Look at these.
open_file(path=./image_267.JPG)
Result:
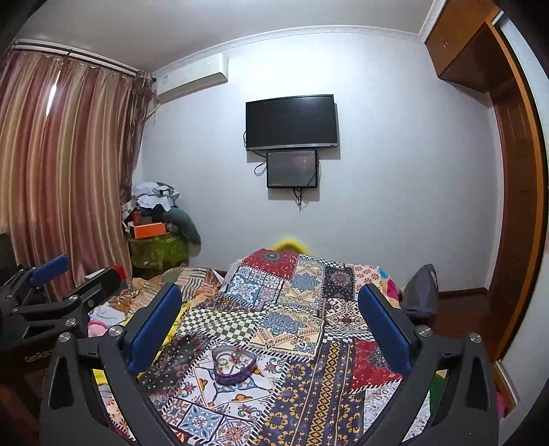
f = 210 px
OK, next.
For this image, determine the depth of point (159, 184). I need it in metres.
1.83 meters
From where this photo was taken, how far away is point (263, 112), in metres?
1.56 meters
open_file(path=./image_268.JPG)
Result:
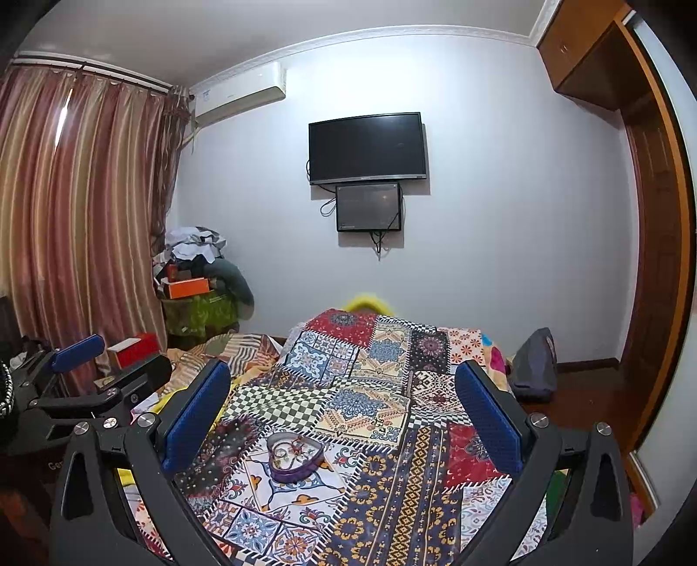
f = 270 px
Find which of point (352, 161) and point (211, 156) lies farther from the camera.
point (211, 156)
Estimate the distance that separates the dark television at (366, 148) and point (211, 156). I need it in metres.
1.33 meters
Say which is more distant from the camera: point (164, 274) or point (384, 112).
point (164, 274)
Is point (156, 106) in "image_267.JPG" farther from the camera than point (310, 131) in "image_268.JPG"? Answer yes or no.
yes
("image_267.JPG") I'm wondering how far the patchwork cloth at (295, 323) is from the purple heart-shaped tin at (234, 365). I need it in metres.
0.23 meters
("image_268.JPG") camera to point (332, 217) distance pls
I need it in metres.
1.71 meters
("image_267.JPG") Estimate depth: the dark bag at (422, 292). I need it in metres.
1.23 meters
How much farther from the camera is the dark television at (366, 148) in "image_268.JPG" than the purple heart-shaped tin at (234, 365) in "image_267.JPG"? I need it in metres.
1.11 meters
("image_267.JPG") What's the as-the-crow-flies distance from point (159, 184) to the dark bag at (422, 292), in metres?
2.46 meters
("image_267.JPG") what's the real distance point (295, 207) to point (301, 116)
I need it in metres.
0.74 meters
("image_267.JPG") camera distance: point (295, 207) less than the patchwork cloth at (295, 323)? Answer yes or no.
no
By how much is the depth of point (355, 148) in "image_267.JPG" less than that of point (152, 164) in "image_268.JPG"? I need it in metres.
0.22 meters
